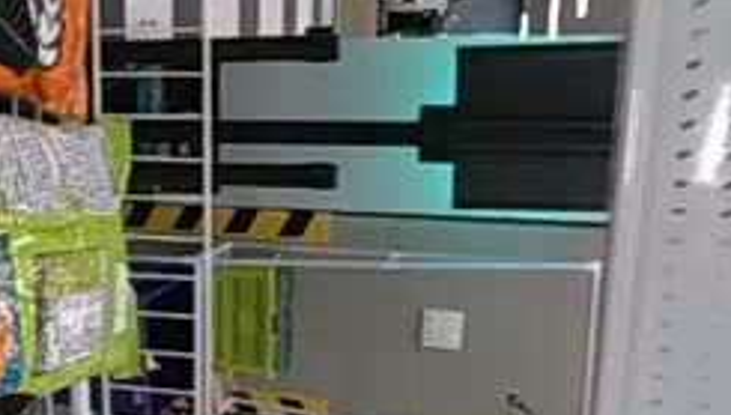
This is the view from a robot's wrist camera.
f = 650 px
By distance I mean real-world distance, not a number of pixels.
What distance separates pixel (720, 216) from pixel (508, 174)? Approx. 0.97 meters
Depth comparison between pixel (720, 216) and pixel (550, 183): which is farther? Pixel (550, 183)
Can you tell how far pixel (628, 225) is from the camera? Approx. 0.38 meters
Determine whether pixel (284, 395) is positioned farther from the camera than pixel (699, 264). Yes
